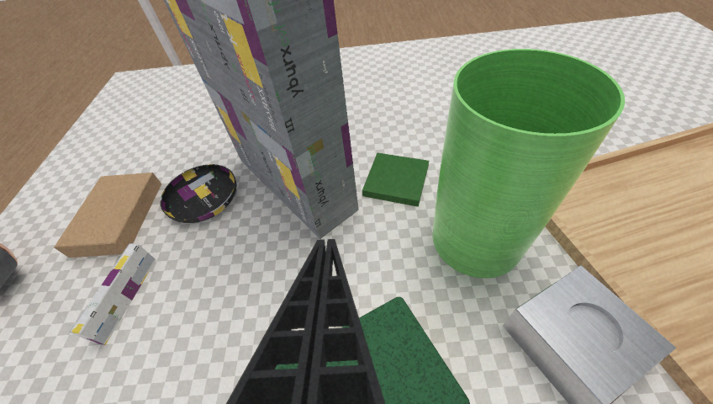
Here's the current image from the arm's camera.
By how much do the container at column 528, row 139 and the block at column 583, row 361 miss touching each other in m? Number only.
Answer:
0.027
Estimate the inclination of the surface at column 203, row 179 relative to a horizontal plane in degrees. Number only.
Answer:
0
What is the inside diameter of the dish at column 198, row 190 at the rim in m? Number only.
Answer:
0.074
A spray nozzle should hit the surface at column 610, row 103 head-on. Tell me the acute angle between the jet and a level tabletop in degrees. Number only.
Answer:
0
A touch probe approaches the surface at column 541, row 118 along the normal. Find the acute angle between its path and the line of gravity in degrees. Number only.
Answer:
89
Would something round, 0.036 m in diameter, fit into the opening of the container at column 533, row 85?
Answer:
Yep
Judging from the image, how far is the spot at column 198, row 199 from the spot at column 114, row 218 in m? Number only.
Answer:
0.074
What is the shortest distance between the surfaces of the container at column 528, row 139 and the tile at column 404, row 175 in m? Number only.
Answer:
0.022
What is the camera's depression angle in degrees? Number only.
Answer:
50
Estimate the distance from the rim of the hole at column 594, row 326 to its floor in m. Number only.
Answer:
0.004
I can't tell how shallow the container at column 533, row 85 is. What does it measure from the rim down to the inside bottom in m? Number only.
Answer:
0.140
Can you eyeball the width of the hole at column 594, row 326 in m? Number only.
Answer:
0.031
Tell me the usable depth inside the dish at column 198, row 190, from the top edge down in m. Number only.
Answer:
0.009
